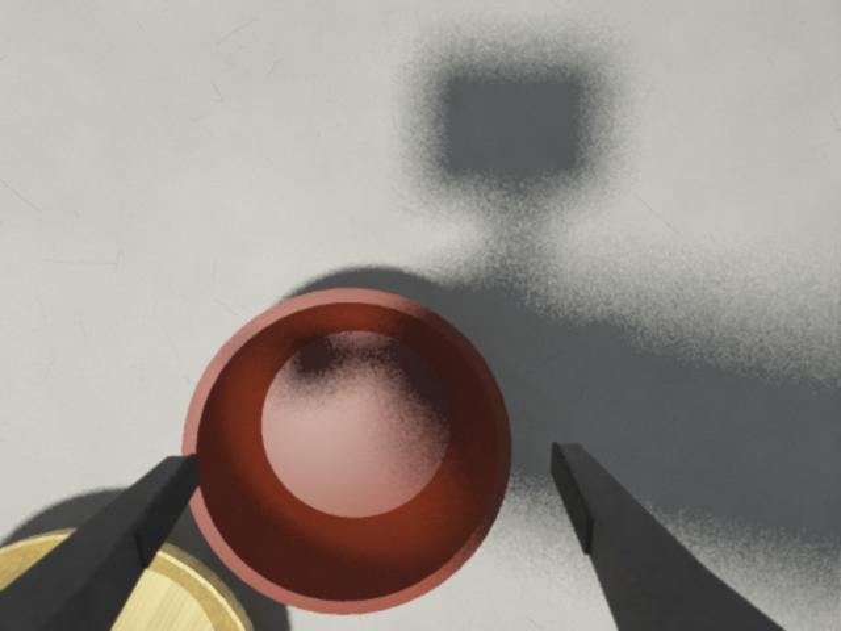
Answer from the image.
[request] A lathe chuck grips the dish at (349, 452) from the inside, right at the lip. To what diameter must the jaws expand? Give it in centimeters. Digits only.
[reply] 10.1
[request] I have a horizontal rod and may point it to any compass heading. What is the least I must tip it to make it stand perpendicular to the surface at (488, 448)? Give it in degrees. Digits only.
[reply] 6
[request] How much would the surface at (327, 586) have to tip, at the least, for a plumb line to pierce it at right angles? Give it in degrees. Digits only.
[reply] 87
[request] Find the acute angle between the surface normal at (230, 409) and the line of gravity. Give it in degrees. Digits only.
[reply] 73
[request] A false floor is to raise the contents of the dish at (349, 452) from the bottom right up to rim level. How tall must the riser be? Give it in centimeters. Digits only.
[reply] 4.3
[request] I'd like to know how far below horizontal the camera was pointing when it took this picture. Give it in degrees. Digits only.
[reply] 86
